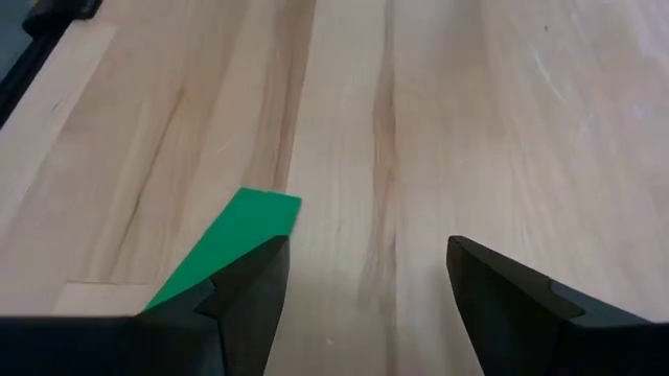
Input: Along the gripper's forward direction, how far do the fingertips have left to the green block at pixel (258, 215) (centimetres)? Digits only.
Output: 3.1
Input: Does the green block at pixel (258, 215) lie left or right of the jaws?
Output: left
